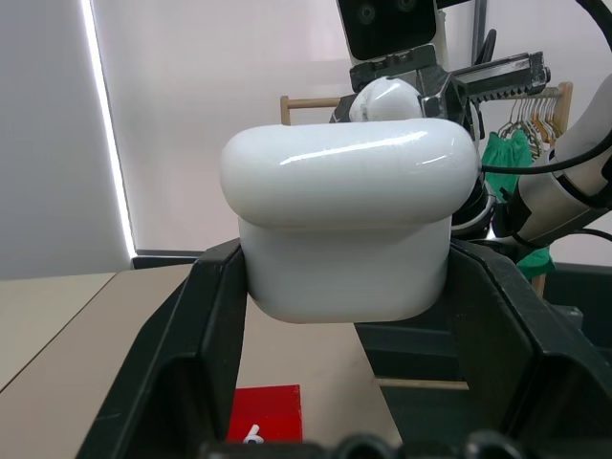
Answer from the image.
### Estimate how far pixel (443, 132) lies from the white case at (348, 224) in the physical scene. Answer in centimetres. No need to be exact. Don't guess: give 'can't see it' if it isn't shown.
approx. 3 cm

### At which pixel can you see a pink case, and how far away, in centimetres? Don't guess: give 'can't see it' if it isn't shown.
can't see it

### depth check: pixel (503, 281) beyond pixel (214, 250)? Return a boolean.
false

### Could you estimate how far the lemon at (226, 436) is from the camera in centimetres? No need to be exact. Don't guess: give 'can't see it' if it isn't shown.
can't see it

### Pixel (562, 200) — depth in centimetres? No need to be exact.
approx. 28 cm

